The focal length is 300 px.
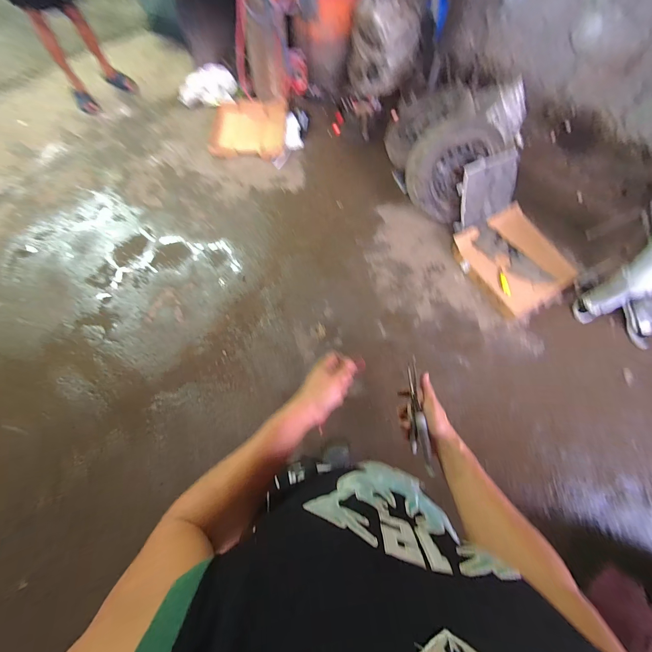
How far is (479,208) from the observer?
1829mm

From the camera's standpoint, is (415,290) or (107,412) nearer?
(107,412)

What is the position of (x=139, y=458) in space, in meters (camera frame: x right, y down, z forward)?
(-0.963, 0.684, 1.547)

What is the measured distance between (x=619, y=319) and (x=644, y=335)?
0.147 meters

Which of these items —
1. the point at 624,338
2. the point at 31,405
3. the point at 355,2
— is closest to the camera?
the point at 31,405

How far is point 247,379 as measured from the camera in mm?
1587

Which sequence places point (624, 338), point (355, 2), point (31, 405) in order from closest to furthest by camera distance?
1. point (31, 405)
2. point (624, 338)
3. point (355, 2)

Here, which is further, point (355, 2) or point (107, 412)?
point (355, 2)

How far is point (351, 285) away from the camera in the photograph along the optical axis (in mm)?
1848

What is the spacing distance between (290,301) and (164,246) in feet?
2.920

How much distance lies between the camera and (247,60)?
2.089m

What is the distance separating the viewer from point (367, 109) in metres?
2.124

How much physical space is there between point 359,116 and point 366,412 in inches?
80.21

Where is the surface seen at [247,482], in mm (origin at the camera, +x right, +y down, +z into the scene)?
(-114, 228, 438)

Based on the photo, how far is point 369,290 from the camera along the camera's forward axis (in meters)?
1.836

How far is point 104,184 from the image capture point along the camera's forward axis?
203.5cm

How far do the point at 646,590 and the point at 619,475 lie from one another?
0.627 m

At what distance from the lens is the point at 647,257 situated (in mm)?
1557

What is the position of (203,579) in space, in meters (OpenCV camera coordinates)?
(-0.095, 0.196, 0.232)

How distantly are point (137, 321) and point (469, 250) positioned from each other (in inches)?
78.17

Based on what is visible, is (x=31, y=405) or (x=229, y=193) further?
(x=229, y=193)

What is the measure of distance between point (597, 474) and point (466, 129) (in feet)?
6.505

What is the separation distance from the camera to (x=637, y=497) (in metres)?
1.539
